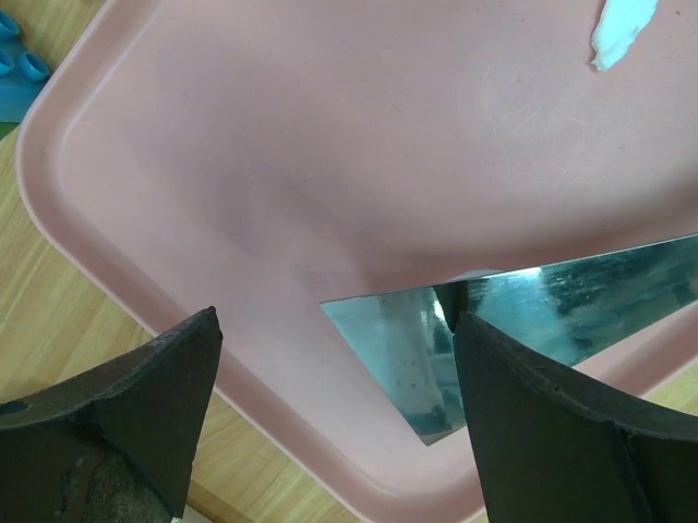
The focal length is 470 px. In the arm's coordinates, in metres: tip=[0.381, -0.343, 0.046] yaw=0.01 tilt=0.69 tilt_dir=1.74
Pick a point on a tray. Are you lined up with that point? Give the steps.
Tray: pixel (289, 155)
Where the gripper would land if lowered straight down: (342, 306)
Offset right in the picture ≈ -0.020 m
Offset up in the picture ≈ 0.051 m
Picture right, in the arm's axes = (cos(yaw), sin(yaw)) = (cos(0.01), sin(0.01)) = (1.000, 0.010)
Picture up, in the arm's axes = (-sin(yaw), cos(yaw)) = (-0.010, 1.000)
Move = offset right × picture right + offset up × picture up = -0.020 × (1.000, 0.010) + 0.051 × (-0.010, 1.000) = (-0.021, 0.051) m
Goal = tip + move = (0.381, -0.343) + (-0.021, 0.051) = (0.360, -0.292) m
Length of the move = √((-0.021)² + 0.051²) = 0.055 m
Lined up (within 0.02 m)? 0.055 ≥ 0.02, so no
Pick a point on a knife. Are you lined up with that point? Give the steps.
Knife: pixel (572, 305)
Where the gripper would land if lowered straight down: (342, 306)
Offset right in the picture ≈ 0.076 m
Offset up in the picture ≈ 0.004 m
Picture right, in the arm's axes = (cos(yaw), sin(yaw)) = (cos(0.01), sin(0.01)) = (1.000, 0.010)
Picture up, in the arm's axes = (-sin(yaw), cos(yaw)) = (-0.010, 1.000)
Move = offset right × picture right + offset up × picture up = 0.076 × (1.000, 0.010) + 0.004 × (-0.010, 1.000) = (0.076, 0.005) m
Goal = tip + move = (0.381, -0.343) + (0.076, 0.005) = (0.457, -0.338) m
Length of the move = √(0.076² + 0.005²) = 0.076 m
Lined up (within 0.02 m)? 0.076 ≥ 0.02, so no
